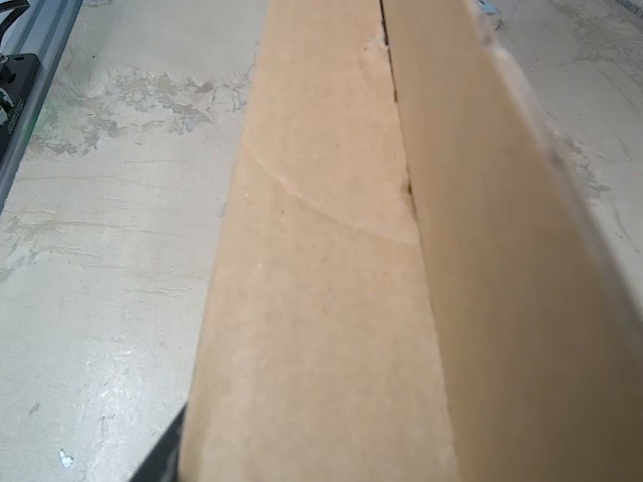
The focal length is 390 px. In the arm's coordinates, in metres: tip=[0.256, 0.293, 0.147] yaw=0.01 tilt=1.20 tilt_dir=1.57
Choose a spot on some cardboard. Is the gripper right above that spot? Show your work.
Cardboard: at (325, 268)
Going straight down, the gripper lands at: (311, 410)
Gap right in the image ≈ 0.002 m
Gap up in the image ≈ 0.020 m
Image right, in the arm's axes = (cos(yaw), sin(yaw)) = (cos(0.01), sin(0.01)) = (1.000, 0.010)
Image up, in the arm's axes = (-sin(yaw), cos(yaw)) = (-0.010, 1.000)
Move = gap right × image right + gap up × image up = 0.002 × (1.000, 0.010) + 0.020 × (-0.010, 1.000) = (0.002, 0.020) m
Target = tip + move = (0.256, 0.293) + (0.002, 0.020) = (0.258, 0.313) m
Distance to move = √(0.002² + 0.020²) = 0.02010 m
Lined up (within 0.02 m)? 0.02010 ≥ 0.02, so no
